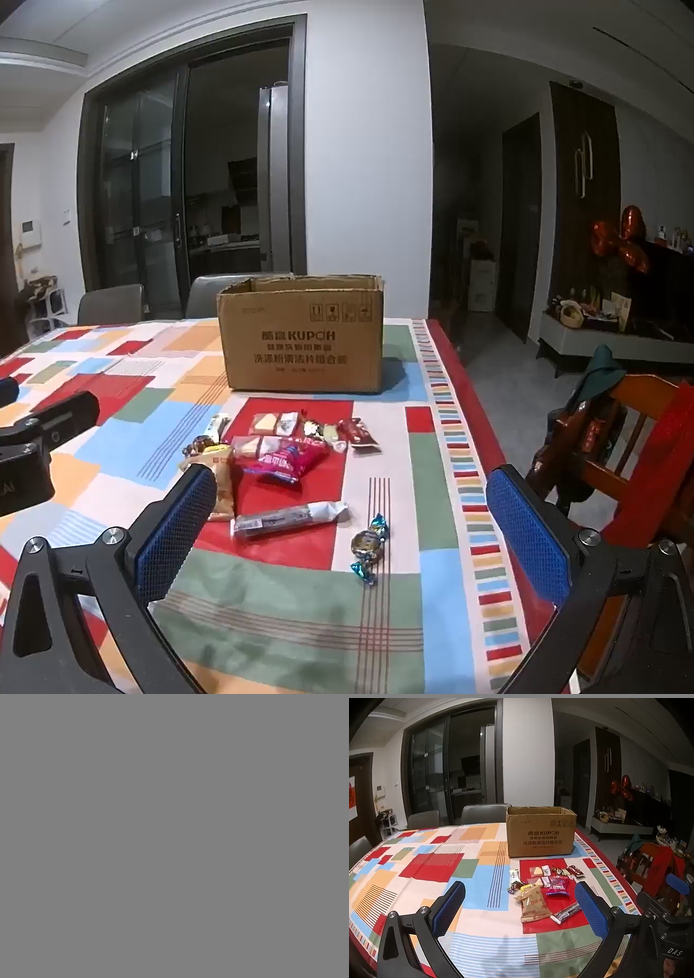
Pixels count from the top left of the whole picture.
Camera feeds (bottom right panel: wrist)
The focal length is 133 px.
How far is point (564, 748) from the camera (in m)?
2.924
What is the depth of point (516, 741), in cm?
116.5
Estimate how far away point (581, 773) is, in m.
2.652
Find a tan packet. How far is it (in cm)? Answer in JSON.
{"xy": [534, 904], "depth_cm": 25.3}
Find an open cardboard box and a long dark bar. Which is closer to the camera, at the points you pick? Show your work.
Open cardboard box: at (540, 836), depth: about 43.2 cm
Long dark bar: at (567, 912), depth: about 24.0 cm
Compare the depths: 24.0 < 43.2
Closer to the camera: long dark bar
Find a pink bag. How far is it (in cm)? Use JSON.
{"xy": [557, 886], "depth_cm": 30.7}
